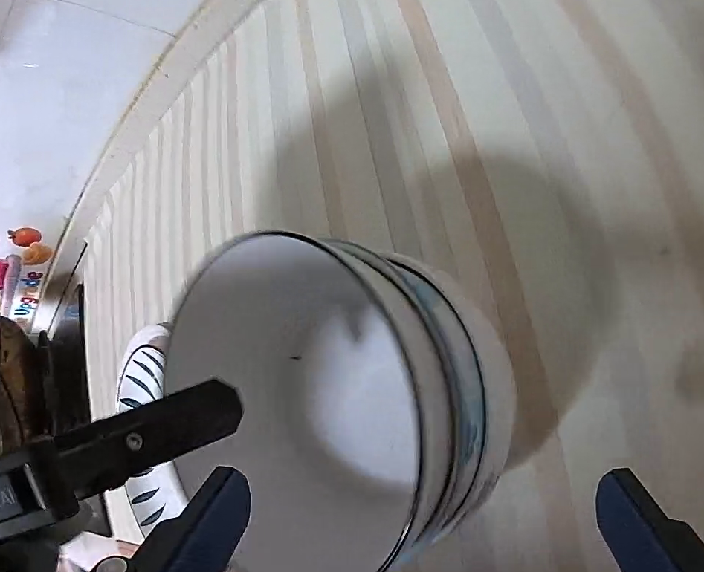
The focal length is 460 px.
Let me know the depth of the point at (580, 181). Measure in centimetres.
I'd say 16.8 cm.
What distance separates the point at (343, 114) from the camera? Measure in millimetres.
About 270 mm from the camera.
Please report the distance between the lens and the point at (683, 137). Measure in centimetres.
About 13.9 cm from the camera.
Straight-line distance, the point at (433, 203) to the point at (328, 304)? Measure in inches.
I get 3.1 in.
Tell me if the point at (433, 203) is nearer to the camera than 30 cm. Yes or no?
yes
